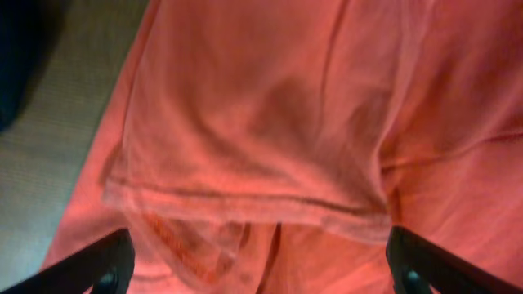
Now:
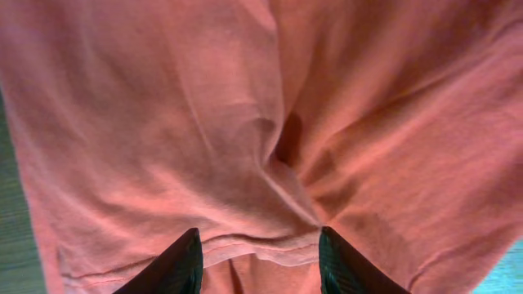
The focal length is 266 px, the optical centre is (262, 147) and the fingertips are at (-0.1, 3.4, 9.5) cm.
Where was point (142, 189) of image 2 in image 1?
[243, 123]
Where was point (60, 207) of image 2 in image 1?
[152, 110]
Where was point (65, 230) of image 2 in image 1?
[146, 135]
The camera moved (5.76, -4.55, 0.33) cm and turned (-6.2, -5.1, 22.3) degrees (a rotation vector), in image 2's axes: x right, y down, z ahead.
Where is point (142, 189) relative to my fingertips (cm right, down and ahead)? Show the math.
Same point in image 1: (243, 123)
Lens distortion: small
Without the rotation = (243, 123) rotated by (6.2, 5.1, -22.3) degrees = (253, 99)
Parallax in x = 253 - 142 = 111 px
Pixels from centre = 253 - 262 = -9 px
Depth = (focal length * move right - pixels from centre * move ahead) / parallax = (266 * 5.76 - (-9) * 0.33) / 111 = (1532.16 - (-2.97)) / 111 = 1535.13 / 111 = 13.8 cm
Right of the camera = (x - centre x) * depth / focal length = (142 - 262) * 13.8 / 266 = -6.2 cm
Down from the camera = (y - centre y) * depth / focal length = (189 - 147) * 13.8 / 266 = 2.2 cm
Offset = (right, down, depth) - fingertips = (-6.2, 2.2, 13.8) - (-0.1, 3.4, 9.5) = (-6.1, -1.2, 4.3) cm
Between the fingers? no
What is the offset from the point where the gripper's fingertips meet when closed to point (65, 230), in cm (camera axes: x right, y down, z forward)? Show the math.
Same point in image 1: (146, 135)
Lens distortion: small
Without the rotation = (146, 135) rotated by (6.2, 5.1, -22.3) degrees = (171, 147)
Parallax in x = 171 - 65 = 106 px
Pixels from centre = 171 - 262 = -91 px
Depth = (focal length * move right - pixels from centre * move ahead) / parallax = (266 * 5.76 - (-91) * 0.33) / 106 = (1532.16 - (-30.03)) / 106 = 1562.19 / 106 = 14.7 cm
Right of the camera ~ -11.0 cm
Down from the camera ~ 4.7 cm
Offset = (right, down, depth) - fingertips = (-11.0, 4.7, 14.7) - (-0.1, 3.4, 9.5) = (-10.9, 1.3, 5.2) cm
Between the fingers? no
